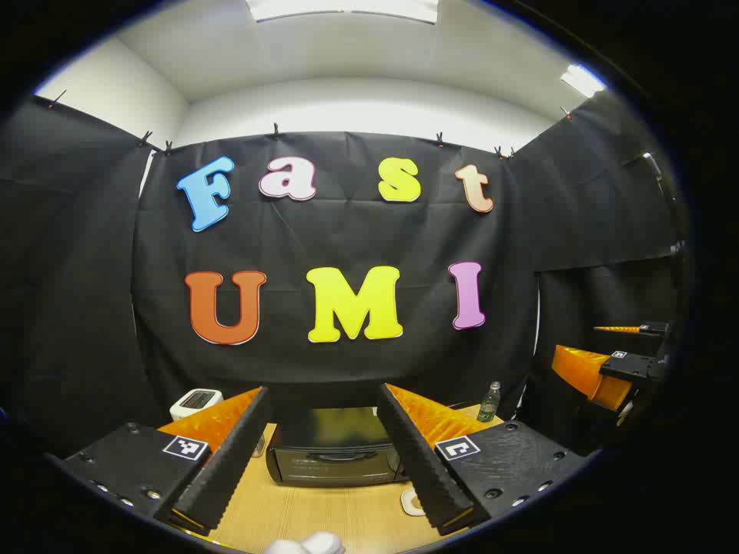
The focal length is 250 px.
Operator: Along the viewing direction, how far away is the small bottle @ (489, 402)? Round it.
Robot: 55 cm
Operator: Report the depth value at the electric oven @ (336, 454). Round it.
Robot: 34 cm
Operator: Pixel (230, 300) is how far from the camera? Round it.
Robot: 71 cm
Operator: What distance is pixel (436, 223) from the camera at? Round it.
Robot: 88 cm
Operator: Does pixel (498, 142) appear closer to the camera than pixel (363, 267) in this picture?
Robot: No
